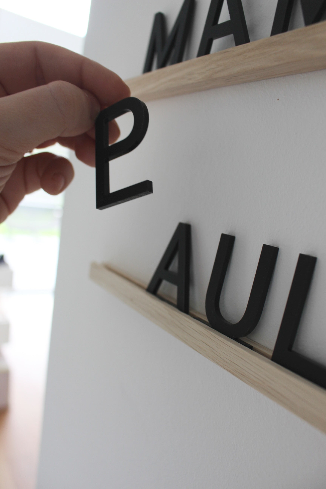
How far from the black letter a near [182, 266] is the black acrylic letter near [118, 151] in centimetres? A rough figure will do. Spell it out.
seven centimetres

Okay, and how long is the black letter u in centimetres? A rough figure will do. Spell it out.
five centimetres

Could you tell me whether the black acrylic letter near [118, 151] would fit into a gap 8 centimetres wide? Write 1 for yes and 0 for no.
1

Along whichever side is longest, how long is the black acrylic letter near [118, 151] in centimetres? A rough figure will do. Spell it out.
six centimetres

